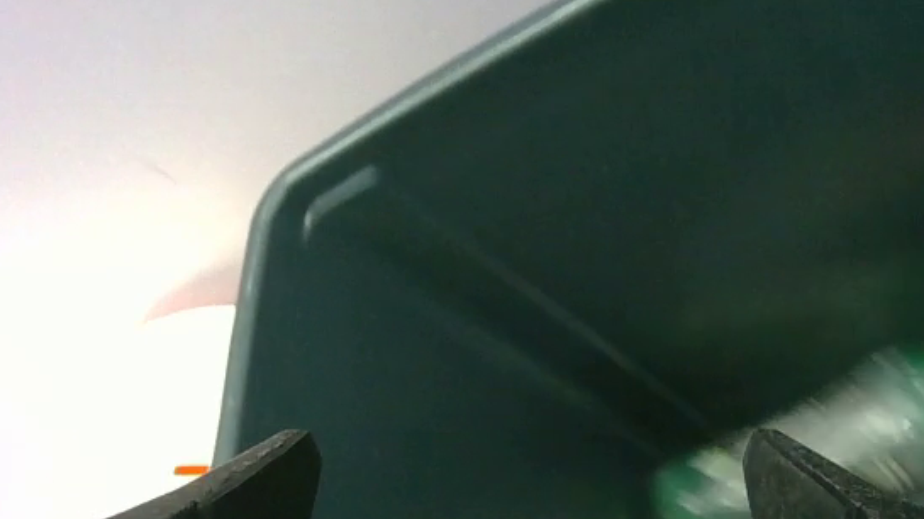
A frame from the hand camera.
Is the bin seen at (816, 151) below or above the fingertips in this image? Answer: above
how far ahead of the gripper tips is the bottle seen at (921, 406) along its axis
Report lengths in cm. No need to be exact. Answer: 14
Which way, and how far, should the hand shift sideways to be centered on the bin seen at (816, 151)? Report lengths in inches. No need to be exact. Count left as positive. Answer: -4
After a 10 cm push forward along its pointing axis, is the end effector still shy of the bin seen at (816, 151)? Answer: yes
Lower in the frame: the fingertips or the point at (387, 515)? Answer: the point at (387, 515)
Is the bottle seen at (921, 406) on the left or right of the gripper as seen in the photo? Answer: right
